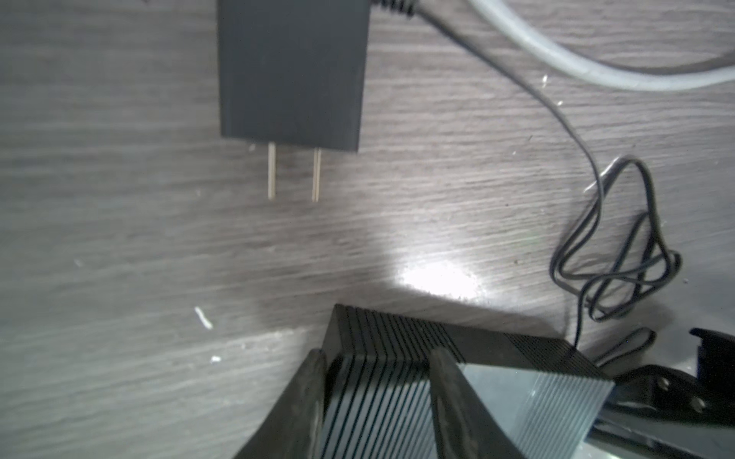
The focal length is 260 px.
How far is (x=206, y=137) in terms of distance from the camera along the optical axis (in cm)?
8.2

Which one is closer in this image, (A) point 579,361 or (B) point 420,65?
(B) point 420,65

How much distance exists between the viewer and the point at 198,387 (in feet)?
0.336

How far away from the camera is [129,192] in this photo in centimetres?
8.1

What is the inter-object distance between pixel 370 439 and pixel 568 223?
128 millimetres

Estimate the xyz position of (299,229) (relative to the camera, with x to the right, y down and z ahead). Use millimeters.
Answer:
(-29, 4, 97)

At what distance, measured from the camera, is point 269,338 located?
0.105 meters

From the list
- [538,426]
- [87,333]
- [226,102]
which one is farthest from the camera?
[538,426]

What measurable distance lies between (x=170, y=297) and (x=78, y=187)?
4.1cm

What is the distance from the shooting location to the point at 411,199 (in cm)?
10.5

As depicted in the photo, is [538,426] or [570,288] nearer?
[538,426]

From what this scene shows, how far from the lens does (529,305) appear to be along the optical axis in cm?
13.7

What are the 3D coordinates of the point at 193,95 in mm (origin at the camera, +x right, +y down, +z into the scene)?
(-56, -35, 78)

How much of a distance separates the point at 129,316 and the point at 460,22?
153 mm

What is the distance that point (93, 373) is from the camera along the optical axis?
9.2 centimetres

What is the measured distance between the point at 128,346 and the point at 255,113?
3.73 inches

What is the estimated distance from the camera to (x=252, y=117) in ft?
0.204

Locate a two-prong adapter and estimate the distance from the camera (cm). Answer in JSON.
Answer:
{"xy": [292, 72], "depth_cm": 6.2}
